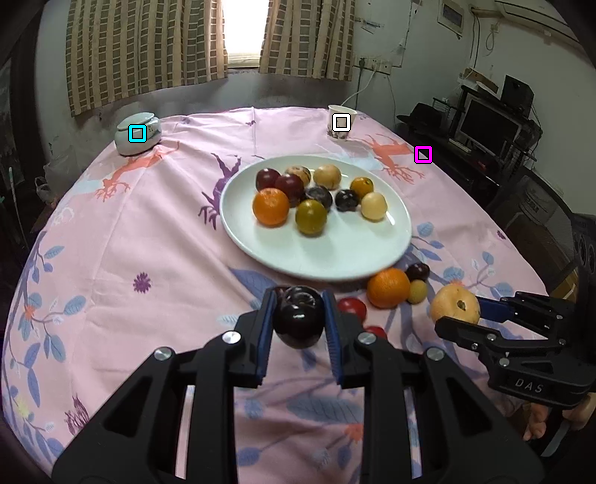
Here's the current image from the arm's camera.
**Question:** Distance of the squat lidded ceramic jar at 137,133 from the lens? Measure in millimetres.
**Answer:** 413

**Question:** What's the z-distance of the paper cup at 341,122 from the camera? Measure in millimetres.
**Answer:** 493

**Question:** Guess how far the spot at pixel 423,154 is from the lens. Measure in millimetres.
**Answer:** 1091

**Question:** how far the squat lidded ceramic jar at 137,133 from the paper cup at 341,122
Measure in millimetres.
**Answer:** 502

